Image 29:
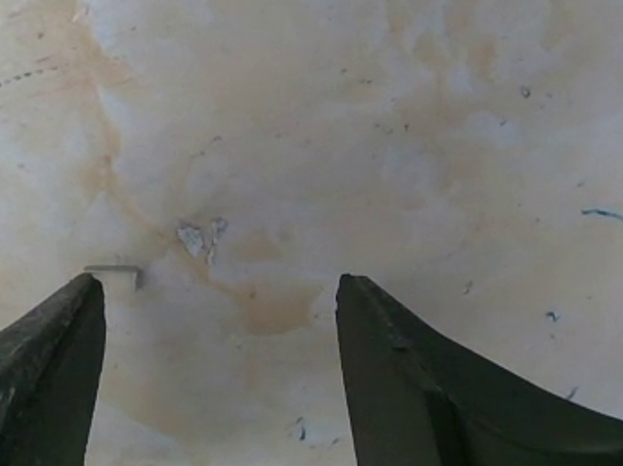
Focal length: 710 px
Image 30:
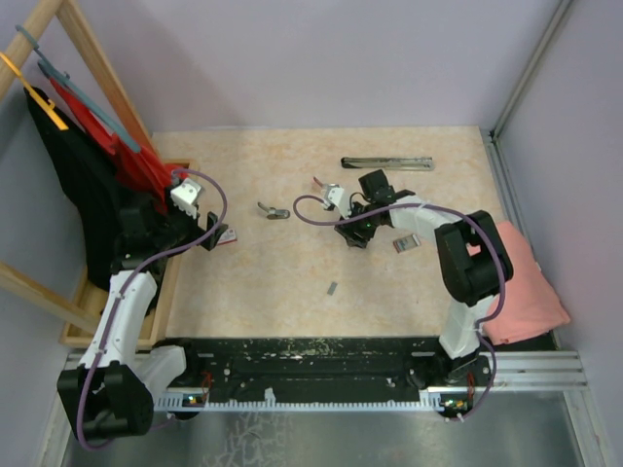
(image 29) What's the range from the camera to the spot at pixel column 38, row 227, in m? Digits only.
0.158

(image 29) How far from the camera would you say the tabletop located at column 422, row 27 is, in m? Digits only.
0.156

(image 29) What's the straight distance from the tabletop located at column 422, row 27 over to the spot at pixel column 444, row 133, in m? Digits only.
0.025

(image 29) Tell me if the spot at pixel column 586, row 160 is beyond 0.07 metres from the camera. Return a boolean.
True

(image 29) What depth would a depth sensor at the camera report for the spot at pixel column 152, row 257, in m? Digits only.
0.163

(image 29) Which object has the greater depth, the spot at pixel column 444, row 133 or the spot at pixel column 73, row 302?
spot at pixel column 444, row 133

